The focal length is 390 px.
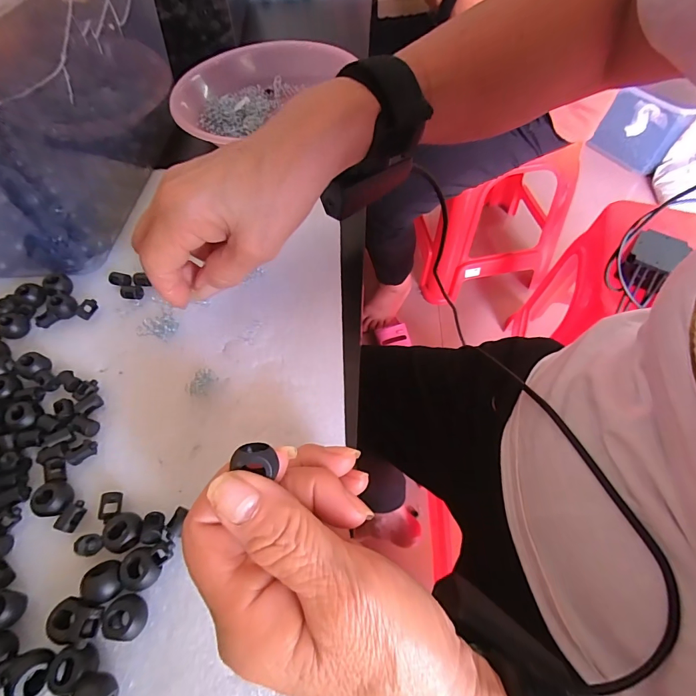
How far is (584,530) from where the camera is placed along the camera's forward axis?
231mm

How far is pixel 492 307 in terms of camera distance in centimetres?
121.1

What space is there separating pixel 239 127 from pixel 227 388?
28.9 cm

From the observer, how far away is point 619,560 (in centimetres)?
21.8

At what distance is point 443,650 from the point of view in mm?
131

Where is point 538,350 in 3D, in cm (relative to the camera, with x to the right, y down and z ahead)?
(19.4, 0.3, 39.2)

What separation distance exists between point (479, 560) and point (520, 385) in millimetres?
183

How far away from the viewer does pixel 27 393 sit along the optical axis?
0.777 feet

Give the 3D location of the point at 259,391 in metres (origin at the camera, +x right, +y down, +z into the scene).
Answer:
(-0.054, 0.027, 0.241)

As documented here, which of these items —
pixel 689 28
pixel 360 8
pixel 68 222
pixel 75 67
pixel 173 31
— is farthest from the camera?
pixel 360 8

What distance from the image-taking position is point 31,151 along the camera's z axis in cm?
29.8

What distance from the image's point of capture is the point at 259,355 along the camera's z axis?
0.254m

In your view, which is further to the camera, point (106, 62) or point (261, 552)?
point (106, 62)

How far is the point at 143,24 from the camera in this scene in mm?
384

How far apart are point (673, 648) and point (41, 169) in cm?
50.5

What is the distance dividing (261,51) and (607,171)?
5.317 feet

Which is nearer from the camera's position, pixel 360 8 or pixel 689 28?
pixel 689 28

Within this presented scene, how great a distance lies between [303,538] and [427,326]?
1.141m

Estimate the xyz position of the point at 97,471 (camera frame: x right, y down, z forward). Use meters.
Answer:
(-0.137, 0.068, 0.217)

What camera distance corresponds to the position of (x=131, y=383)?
0.247 metres

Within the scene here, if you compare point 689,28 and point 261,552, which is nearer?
point 261,552

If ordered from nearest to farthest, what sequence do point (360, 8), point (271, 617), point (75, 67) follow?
point (271, 617) < point (75, 67) < point (360, 8)

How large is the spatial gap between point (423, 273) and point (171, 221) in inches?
42.26
